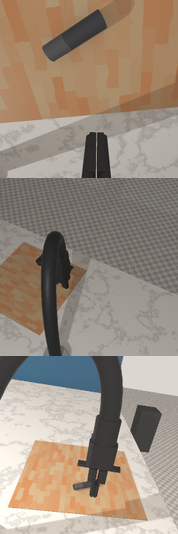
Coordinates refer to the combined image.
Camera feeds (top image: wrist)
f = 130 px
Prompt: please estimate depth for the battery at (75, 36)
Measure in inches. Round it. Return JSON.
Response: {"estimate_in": 5}

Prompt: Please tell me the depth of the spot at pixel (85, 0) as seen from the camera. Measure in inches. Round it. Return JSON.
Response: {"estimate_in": 5}

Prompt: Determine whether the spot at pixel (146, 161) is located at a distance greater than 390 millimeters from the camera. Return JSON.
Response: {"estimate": false}

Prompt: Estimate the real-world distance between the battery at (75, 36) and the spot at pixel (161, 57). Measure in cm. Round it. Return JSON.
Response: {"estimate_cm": 10}

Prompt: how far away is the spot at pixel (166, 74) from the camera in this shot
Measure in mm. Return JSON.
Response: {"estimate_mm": 146}

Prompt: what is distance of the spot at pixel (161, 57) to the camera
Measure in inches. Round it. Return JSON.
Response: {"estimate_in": 5}

